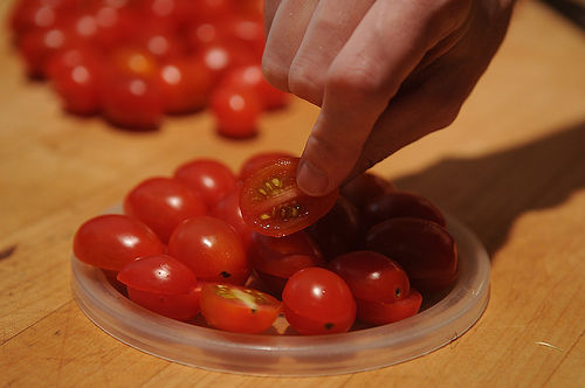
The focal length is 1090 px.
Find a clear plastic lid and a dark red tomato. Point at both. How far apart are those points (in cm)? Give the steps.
Clear plastic lid: at (286, 343), depth ≈ 29.4 cm
Dark red tomato: at (280, 200), depth ≈ 30.8 cm
Difference across the image ≈ 3.8 cm
Depth difference = 30.8 - 29.4 = 1.4 cm
Total distance = √(difference across the image² + depth difference²) = √(3.8² + 1.4²) = 4.0 cm
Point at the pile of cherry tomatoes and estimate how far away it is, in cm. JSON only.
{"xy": [270, 247], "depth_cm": 31.1}
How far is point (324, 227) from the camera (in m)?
0.32
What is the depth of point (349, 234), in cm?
32.4
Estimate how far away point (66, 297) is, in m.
0.33
